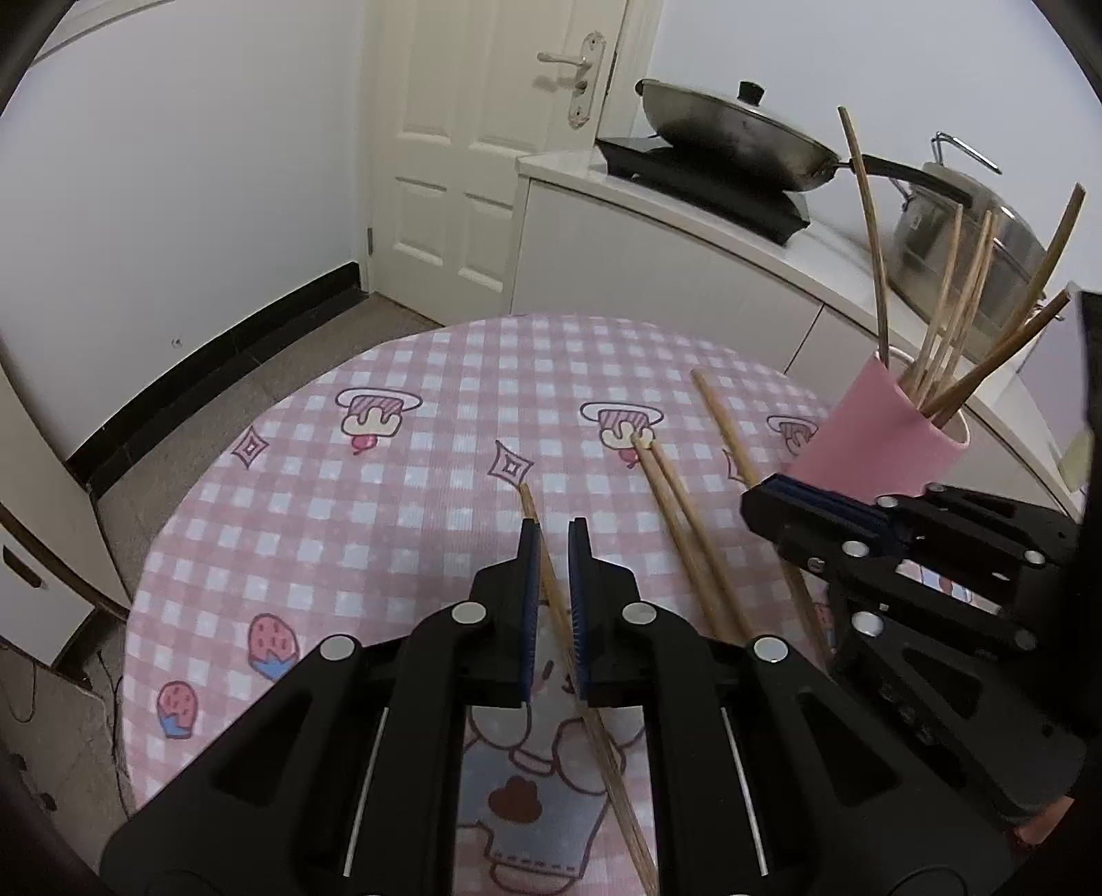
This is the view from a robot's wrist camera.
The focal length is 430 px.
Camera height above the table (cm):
18.0
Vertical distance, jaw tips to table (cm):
6.3
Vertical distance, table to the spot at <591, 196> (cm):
4.8
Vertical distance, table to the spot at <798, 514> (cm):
9.1
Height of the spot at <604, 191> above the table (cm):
5.9
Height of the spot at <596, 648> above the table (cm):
9.9
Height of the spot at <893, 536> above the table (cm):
10.6
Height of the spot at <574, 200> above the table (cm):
3.7
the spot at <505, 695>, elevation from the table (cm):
9.8
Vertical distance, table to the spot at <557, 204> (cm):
2.5
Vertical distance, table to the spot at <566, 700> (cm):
0.0
